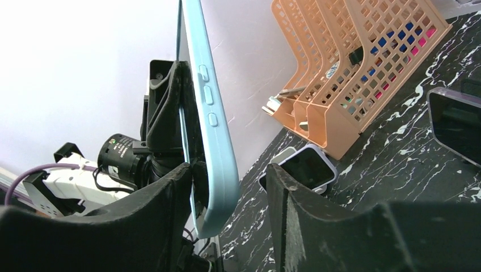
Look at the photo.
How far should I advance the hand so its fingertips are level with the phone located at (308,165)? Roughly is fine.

6 inches

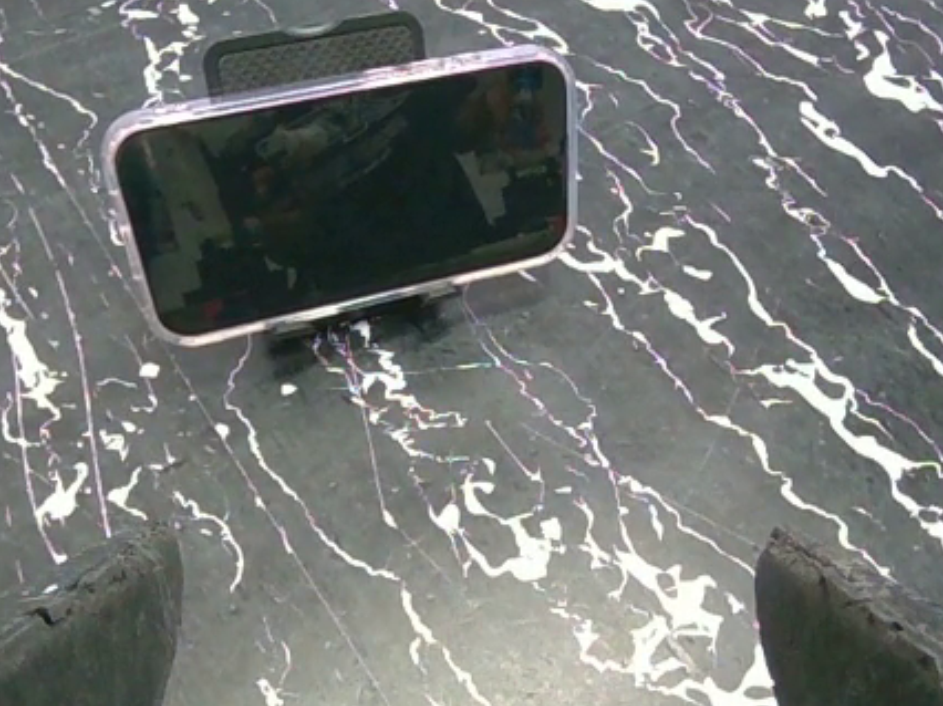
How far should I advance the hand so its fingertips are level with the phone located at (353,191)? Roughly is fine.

7 inches

